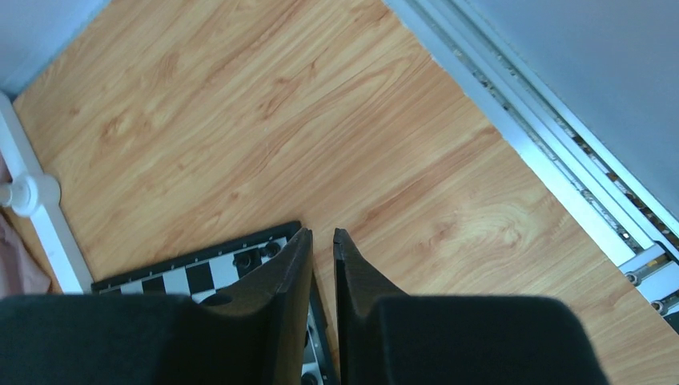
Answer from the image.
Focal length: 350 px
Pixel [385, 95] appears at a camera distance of 0.36m.
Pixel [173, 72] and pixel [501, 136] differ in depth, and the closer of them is pixel [501, 136].
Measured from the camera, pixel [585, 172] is 0.33m away.
